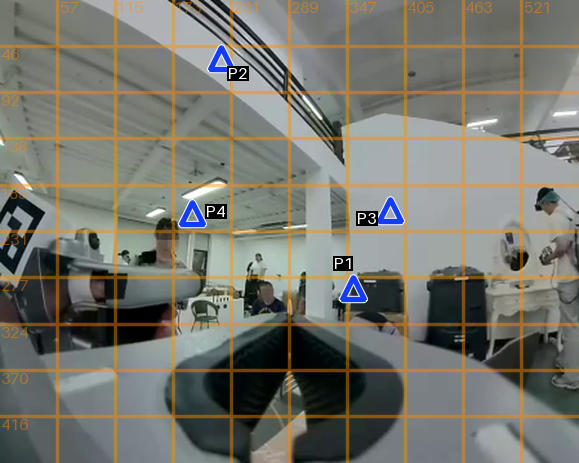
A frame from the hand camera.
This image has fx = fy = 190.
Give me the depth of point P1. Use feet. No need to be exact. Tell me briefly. I'd say 7 feet.
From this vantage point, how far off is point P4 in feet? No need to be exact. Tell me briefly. Maybe 15 feet.
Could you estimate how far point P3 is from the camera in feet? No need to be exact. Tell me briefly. About 8 feet.
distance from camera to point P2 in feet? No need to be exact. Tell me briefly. Roughly 4 feet.
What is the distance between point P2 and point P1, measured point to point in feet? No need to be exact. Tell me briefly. My estimate is 8 feet.
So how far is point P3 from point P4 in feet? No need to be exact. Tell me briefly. About 15 feet, straight-line.
